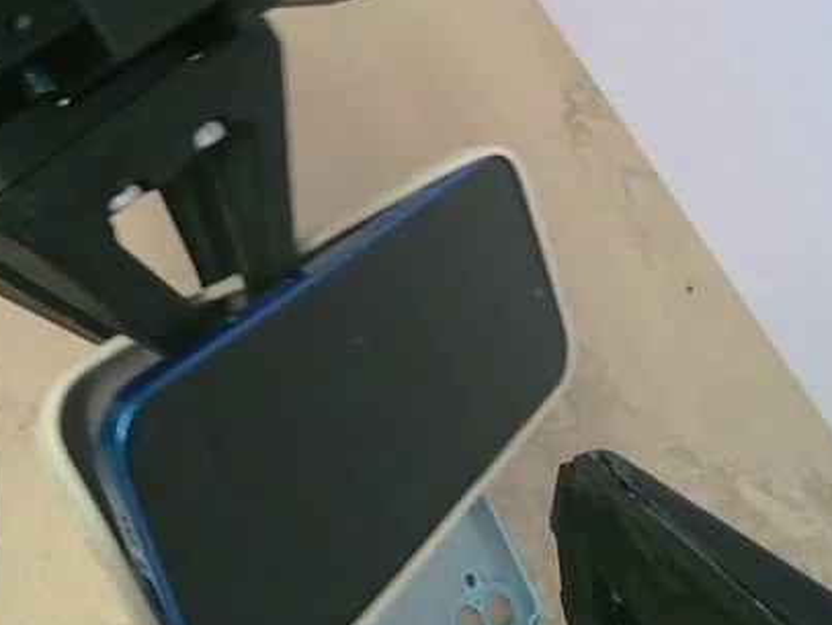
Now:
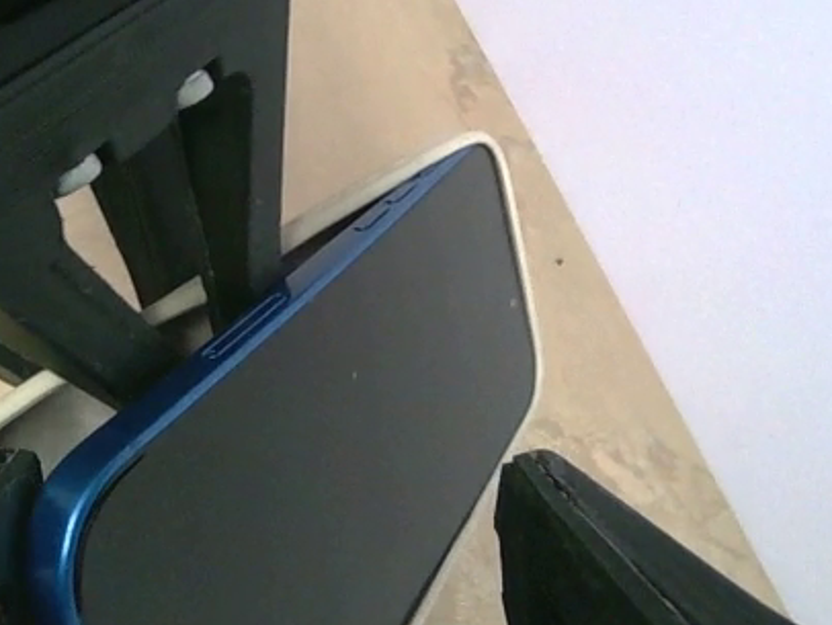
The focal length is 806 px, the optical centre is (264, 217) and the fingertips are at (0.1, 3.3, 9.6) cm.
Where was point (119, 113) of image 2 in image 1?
[150, 157]
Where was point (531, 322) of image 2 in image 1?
[561, 308]
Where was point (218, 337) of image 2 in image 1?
[244, 308]
